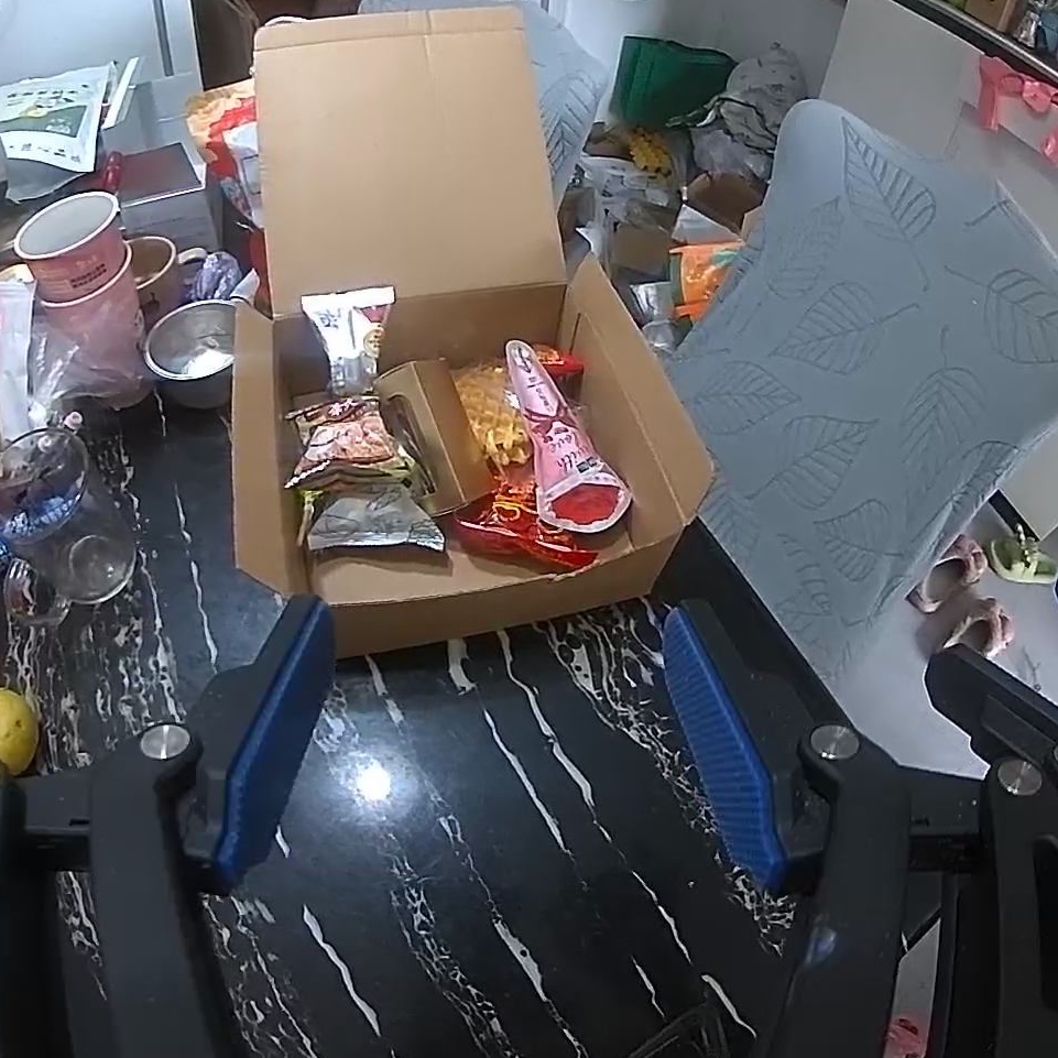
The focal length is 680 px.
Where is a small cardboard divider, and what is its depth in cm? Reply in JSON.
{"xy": [424, 418], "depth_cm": 43.4}
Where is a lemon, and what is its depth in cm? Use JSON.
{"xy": [0, 729], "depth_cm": 30.3}
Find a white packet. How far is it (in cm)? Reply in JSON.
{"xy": [342, 333], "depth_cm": 47.0}
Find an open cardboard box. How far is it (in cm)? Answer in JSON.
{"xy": [495, 601], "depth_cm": 37.5}
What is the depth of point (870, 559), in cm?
64.1
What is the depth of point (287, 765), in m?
0.090
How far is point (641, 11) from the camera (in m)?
1.851
